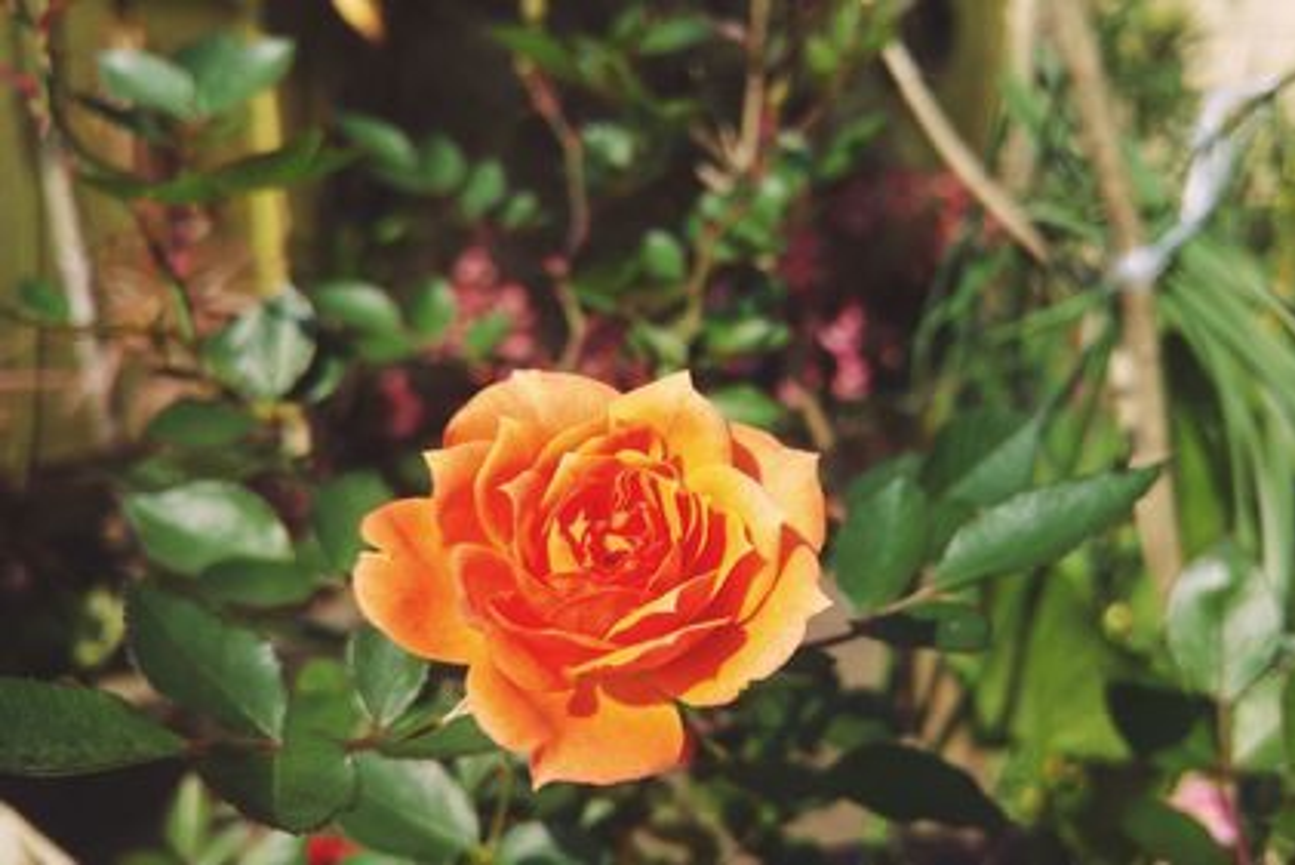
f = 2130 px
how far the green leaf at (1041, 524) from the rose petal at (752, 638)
0.080 metres.
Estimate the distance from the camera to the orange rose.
0.300 metres.
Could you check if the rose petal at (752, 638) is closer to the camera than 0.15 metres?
Nope.
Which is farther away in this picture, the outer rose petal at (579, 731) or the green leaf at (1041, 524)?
The green leaf.
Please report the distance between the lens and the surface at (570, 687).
0.298 metres.
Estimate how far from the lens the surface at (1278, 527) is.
0.537 metres.
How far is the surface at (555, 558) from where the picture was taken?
0.299 metres.
